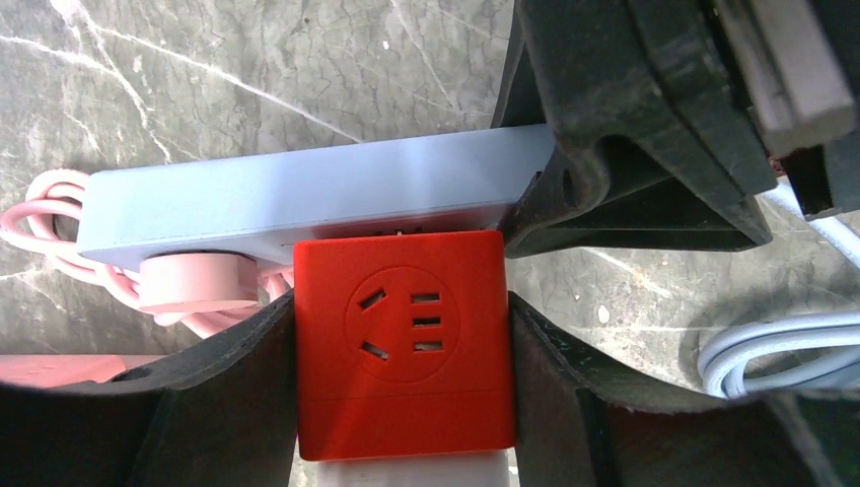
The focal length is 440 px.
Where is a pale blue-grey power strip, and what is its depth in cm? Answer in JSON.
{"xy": [304, 197], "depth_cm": 12.9}
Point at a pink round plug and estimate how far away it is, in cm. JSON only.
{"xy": [193, 287], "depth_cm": 12.9}
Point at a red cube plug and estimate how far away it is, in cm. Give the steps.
Location: (401, 340)
Edges: (397, 234), (408, 456)
Apparent span = sqrt((408 - 397)^2 + (456 - 234)^2) = 222 px
Actual span ≈ 5.7 cm
Distance from the camera = focal length * actual span / apparent span = 440 * 5.7 / 222 = 11.3 cm
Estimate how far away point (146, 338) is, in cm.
24.5
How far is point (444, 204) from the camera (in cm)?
12.8
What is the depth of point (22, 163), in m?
0.246
